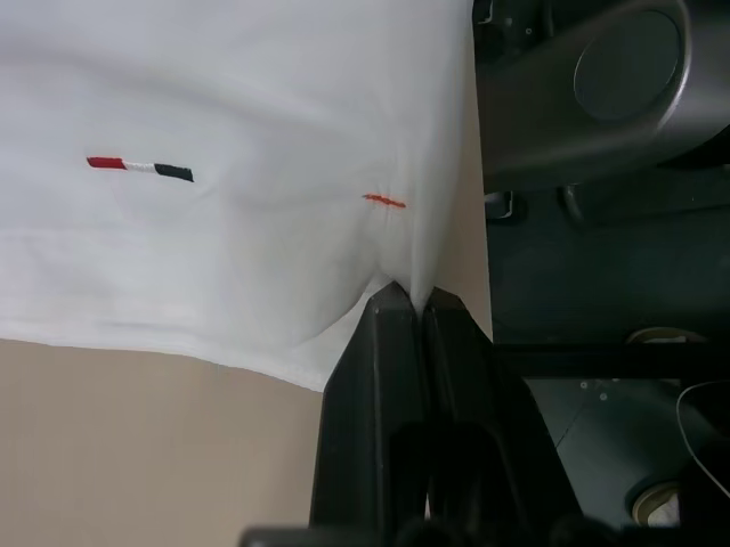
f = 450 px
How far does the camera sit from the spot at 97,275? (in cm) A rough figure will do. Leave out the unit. 13
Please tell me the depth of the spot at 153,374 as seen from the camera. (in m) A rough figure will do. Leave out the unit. 0.13
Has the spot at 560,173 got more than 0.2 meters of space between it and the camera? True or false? true
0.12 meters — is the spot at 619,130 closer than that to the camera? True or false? false
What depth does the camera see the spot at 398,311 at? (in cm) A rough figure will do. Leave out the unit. 8
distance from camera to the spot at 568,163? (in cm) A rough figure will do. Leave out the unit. 29
